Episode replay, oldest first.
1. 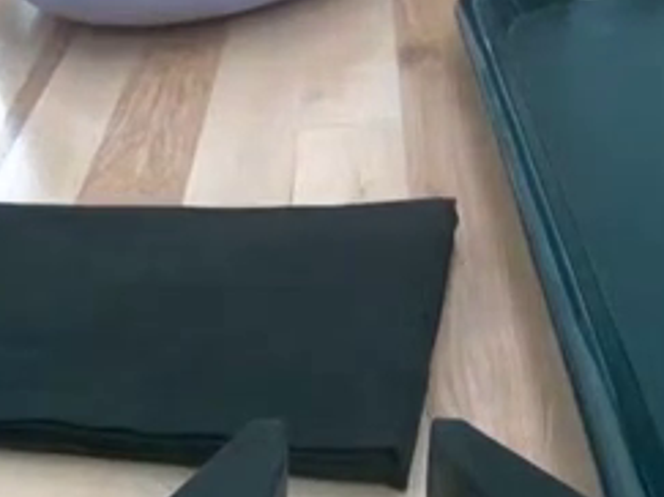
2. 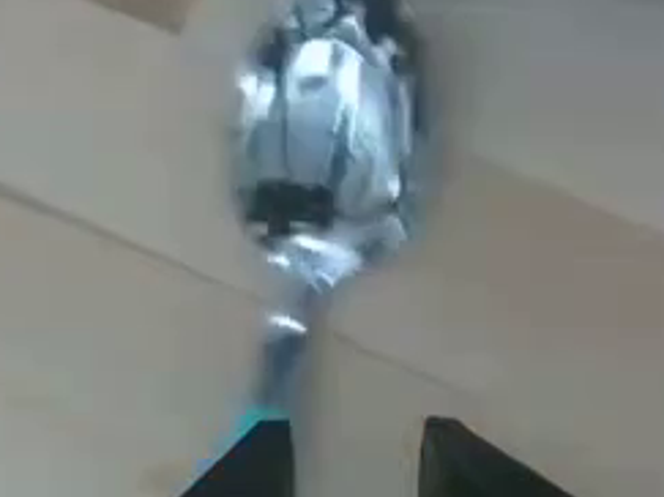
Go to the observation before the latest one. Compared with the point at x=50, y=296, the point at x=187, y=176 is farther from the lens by 0.06 meters.
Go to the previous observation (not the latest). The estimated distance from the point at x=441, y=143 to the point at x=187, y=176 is 0.10 meters.
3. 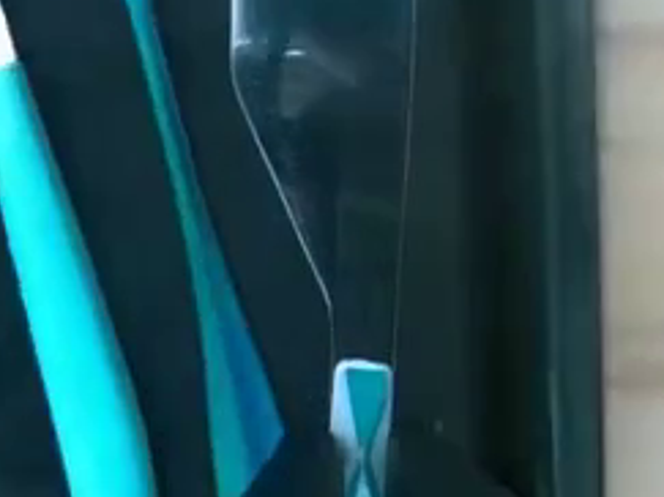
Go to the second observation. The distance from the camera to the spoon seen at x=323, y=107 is 0.17 meters.
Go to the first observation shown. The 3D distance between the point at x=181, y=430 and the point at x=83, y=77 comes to 0.27 meters.
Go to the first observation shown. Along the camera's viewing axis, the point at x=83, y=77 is 0.45 meters out.
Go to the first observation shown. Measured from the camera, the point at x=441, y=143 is 0.36 meters away.
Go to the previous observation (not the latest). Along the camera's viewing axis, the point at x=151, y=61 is 0.18 meters out.
